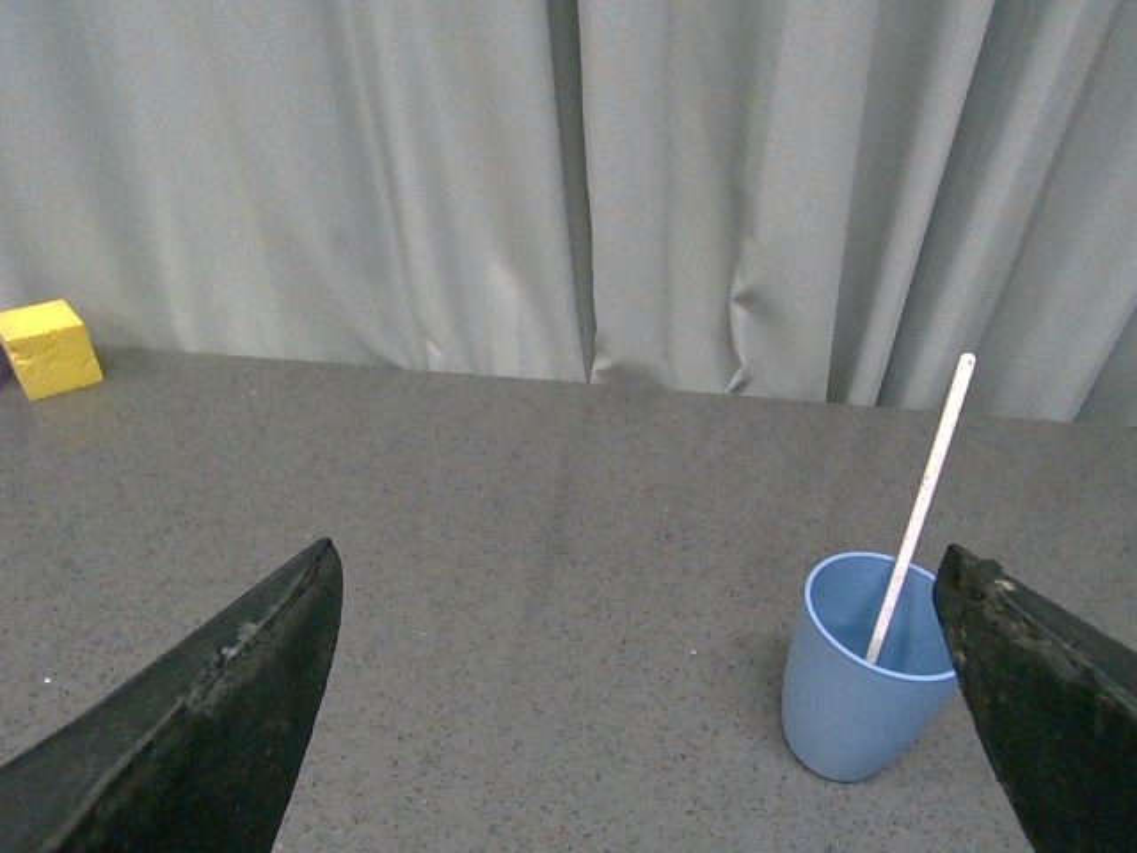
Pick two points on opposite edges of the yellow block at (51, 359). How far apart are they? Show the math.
Physical size ~ 8.0 cm
Opposite edges: (34, 306), (62, 392)
Apparent size = sqrt((62 - 34)**2 + (392 - 306)**2) = 90 px
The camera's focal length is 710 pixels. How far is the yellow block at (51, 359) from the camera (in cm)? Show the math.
Distance from the camera = focal length * physical size / apparent size = 710 * 8.0 / 90 = 63.1 cm
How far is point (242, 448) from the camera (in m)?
0.586
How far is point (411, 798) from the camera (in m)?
0.352
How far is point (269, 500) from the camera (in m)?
0.531
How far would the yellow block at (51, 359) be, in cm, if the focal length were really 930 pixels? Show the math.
Distance from the camera = focal length * physical size / apparent size = 930 * 8.0 / 90 = 82.7 cm
